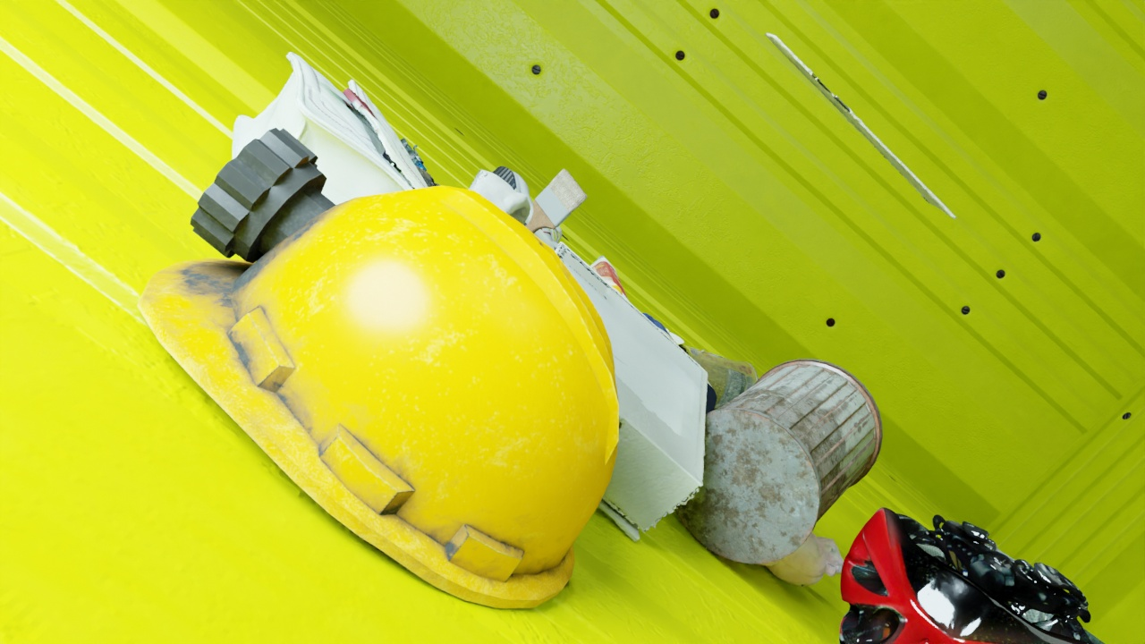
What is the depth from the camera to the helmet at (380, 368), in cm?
41.3
